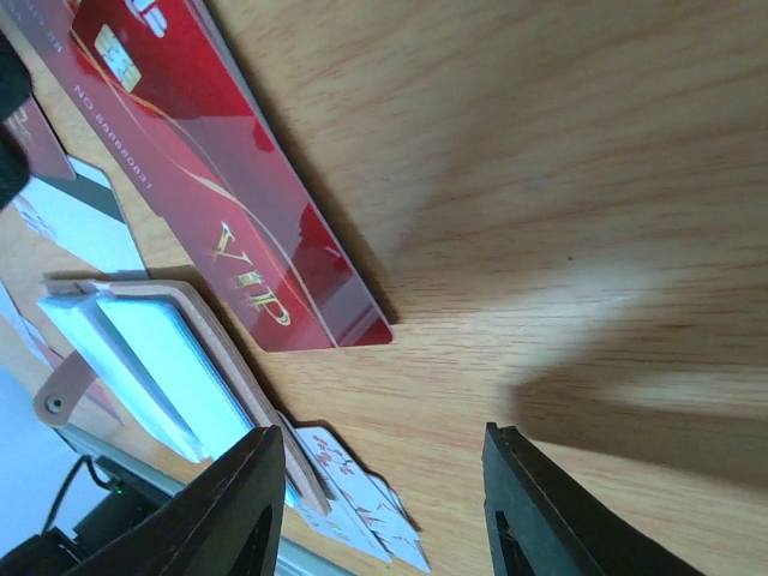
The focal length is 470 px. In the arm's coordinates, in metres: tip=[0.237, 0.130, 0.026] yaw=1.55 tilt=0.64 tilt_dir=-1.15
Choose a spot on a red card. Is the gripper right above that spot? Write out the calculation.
Red card: at (139, 65)
Spot straight below the gripper: (428, 390)
Offset right in the picture ≈ -0.067 m
Offset up in the picture ≈ 0.061 m
Picture right, in the arm's axes = (cos(yaw), sin(yaw)) = (cos(1.55), sin(1.55)) = (0.021, 1.000)
Picture up, in the arm's axes = (-sin(yaw), cos(yaw)) = (-1.000, 0.021)
Move = offset right × picture right + offset up × picture up = -0.067 × (0.021, 1.000) + 0.061 × (-1.000, 0.021) = (-0.062, -0.066) m
Goal = tip + move = (0.237, 0.130) + (-0.062, -0.066) = (0.175, 0.064) m
Distance to move = √((-0.062)² + (-0.066)²) = 0.091 m
Lined up (within 0.02 m)? 0.091 ≥ 0.02, so no
